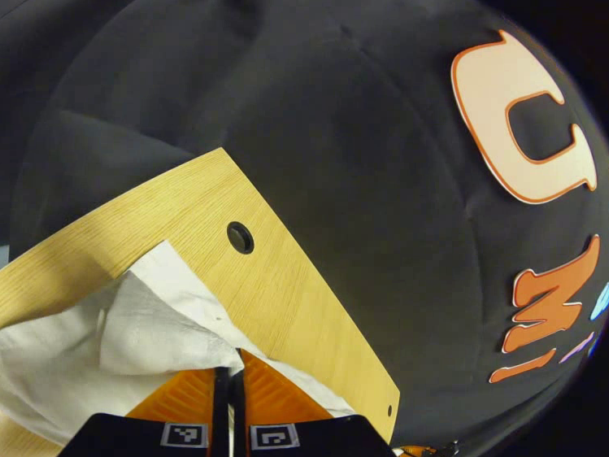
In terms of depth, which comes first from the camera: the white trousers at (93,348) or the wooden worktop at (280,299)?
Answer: the white trousers
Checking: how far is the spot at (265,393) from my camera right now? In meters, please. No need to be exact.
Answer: It's 0.09m away.
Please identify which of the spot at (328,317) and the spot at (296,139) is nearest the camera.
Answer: The spot at (296,139) is closest.
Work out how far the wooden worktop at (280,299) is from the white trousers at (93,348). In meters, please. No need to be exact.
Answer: Looks like 0.31m.
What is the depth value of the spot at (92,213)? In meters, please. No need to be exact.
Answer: I'd estimate 0.20m.
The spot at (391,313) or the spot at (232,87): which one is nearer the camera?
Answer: The spot at (232,87) is closer to the camera.
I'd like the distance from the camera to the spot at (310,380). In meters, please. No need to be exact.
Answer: The depth is 0.36m.
